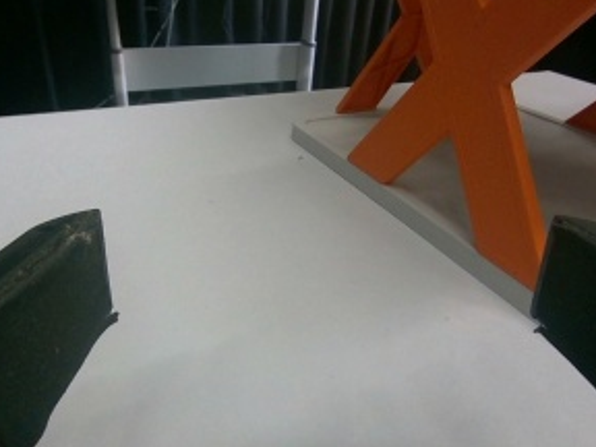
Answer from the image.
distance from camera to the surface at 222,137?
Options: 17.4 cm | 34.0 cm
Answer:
34.0 cm
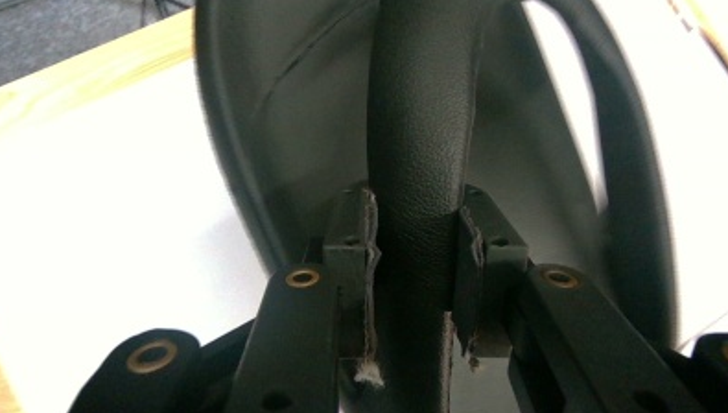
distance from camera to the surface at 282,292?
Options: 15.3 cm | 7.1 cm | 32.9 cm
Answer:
7.1 cm
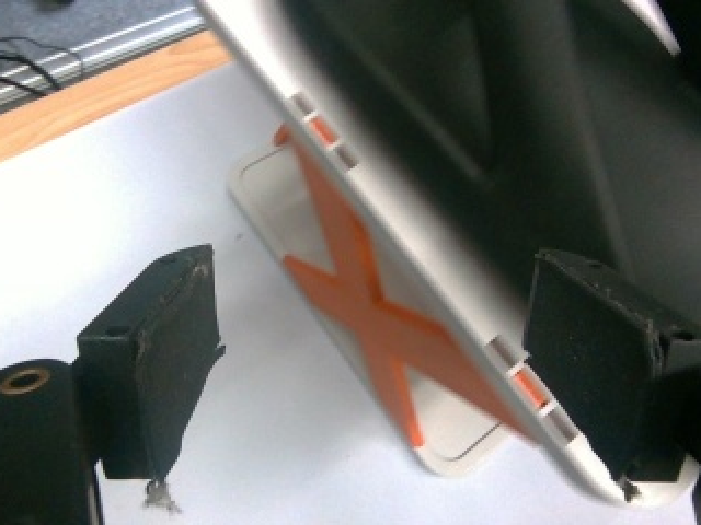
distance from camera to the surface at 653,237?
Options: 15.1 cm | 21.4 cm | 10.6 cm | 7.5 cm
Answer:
15.1 cm
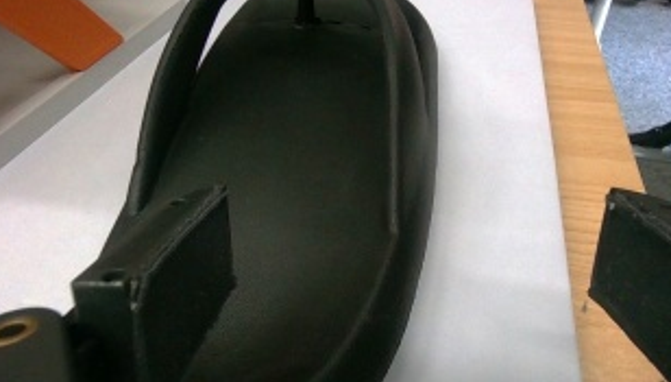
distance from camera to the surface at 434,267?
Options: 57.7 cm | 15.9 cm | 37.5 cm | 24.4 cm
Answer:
15.9 cm
